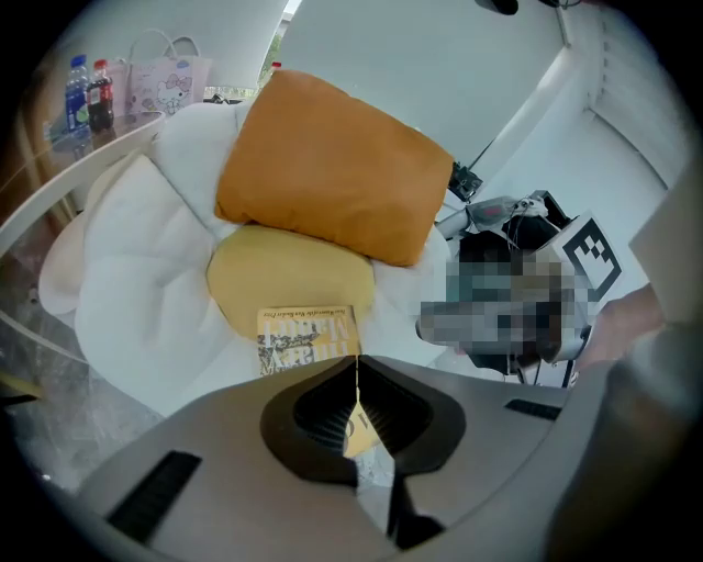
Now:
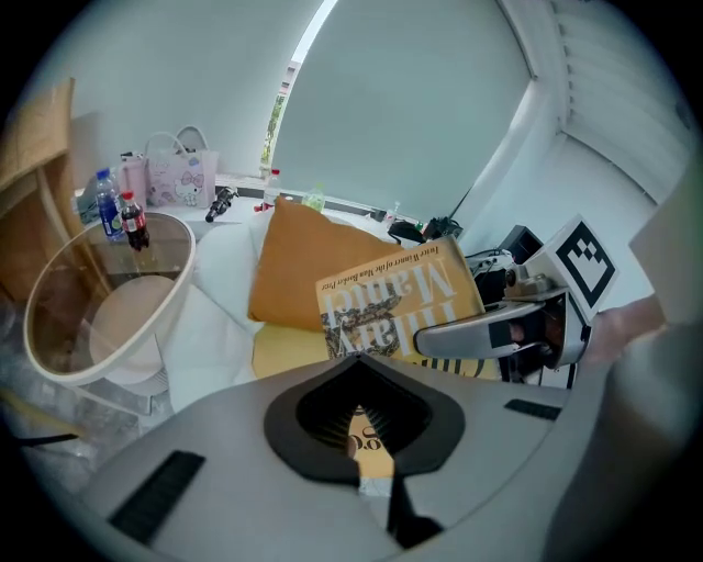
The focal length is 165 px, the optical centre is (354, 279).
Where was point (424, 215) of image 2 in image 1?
hidden
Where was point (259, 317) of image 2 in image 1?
[228, 211]
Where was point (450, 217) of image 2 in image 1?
[469, 168]
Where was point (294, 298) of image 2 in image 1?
[283, 171]
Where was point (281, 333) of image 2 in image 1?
[261, 239]
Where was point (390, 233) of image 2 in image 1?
hidden
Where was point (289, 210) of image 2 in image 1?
[290, 76]
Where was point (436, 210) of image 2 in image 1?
[455, 156]
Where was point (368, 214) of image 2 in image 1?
hidden
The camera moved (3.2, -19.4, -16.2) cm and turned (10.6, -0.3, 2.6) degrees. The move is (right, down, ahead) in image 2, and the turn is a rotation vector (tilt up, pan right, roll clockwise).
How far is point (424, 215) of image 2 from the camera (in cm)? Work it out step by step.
Same point in image 1: hidden, so can't triangulate
Depth: about 134.8 cm
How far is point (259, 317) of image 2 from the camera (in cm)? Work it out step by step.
Same point in image 1: (228, 211)
Lens distortion: too large to triangulate
Depth: about 46.6 cm
